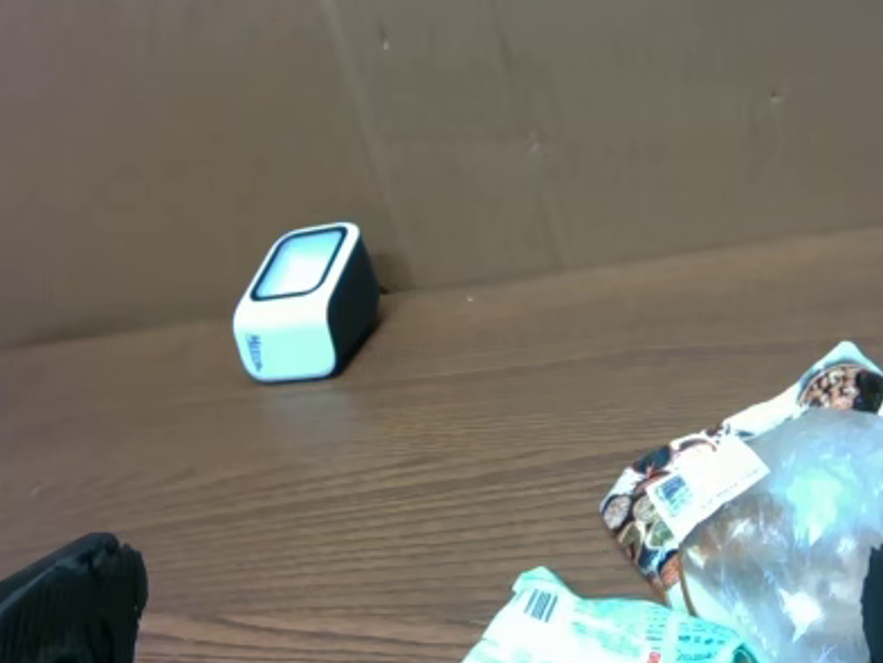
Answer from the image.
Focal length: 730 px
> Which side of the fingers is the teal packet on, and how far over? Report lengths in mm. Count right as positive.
30
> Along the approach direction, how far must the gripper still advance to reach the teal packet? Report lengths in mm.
116
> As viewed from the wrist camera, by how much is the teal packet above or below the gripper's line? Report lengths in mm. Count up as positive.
-155
